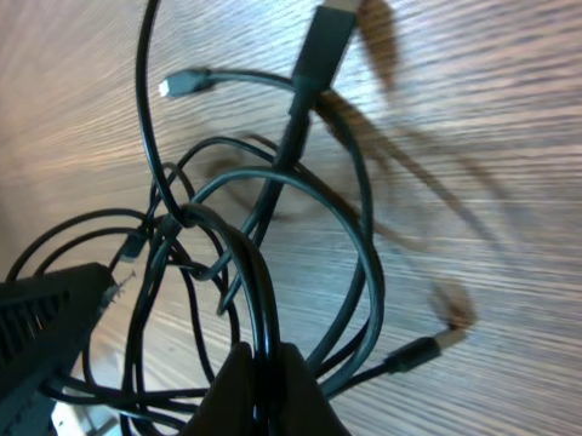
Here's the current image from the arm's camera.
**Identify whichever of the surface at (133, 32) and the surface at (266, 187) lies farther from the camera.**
surface at (133, 32)

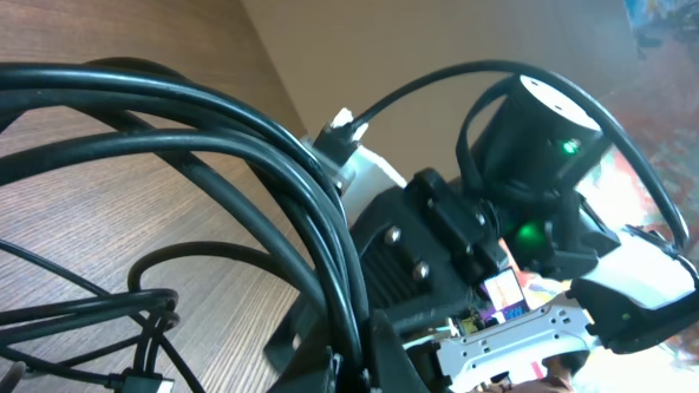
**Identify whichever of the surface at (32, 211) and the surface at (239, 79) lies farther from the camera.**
surface at (239, 79)

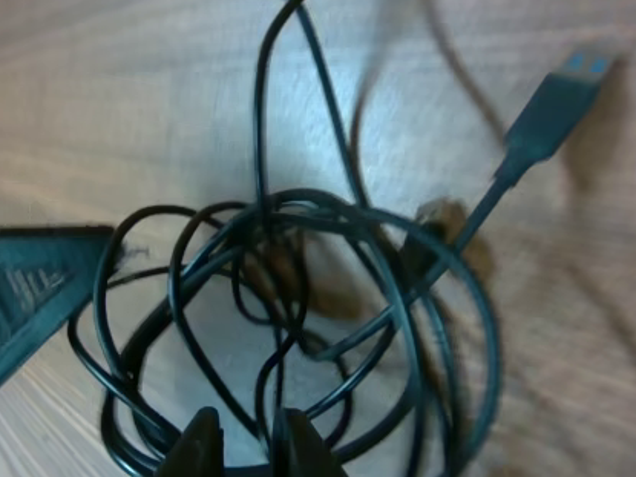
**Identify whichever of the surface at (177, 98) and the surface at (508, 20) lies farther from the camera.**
surface at (177, 98)

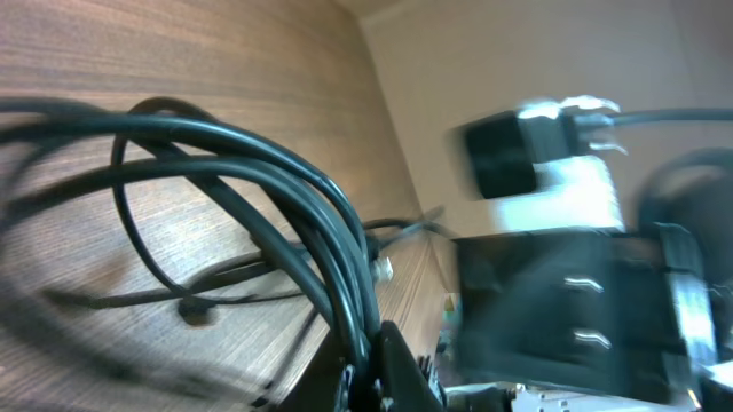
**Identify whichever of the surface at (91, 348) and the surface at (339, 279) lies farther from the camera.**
surface at (91, 348)

